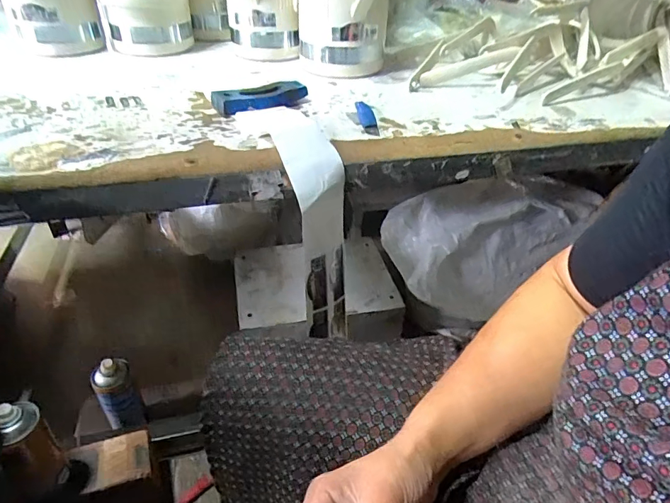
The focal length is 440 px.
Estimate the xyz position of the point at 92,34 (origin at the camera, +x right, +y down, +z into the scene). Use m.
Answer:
(-0.475, -0.425, 0.867)

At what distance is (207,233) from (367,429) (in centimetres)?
91.3

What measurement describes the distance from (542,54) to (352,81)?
397 millimetres

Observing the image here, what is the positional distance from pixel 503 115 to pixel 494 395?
47.4 centimetres

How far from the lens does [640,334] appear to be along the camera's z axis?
230 mm

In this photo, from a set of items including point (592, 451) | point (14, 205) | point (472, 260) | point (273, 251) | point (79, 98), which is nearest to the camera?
point (592, 451)

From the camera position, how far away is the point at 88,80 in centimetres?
89.6

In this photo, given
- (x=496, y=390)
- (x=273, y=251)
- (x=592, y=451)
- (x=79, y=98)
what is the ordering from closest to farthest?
1. (x=592, y=451)
2. (x=496, y=390)
3. (x=79, y=98)
4. (x=273, y=251)

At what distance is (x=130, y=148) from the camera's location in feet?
1.71

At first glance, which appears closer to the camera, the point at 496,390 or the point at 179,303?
the point at 496,390

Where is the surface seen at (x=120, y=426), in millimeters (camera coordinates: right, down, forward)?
(-372, 303, 769)

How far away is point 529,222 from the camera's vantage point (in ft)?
2.86

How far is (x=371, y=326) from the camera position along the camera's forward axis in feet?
3.37

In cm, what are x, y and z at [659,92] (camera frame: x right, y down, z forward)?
(55.8, -27.4, 76.2)

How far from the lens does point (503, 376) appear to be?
355 mm

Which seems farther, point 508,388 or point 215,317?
point 215,317

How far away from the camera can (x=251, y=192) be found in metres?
0.52

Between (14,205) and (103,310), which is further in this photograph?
(103,310)

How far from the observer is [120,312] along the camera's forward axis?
122.2 cm

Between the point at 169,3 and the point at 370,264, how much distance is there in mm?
718

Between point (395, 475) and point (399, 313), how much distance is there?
2.464ft

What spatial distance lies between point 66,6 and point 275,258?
679 mm

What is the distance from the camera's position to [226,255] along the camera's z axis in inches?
49.79
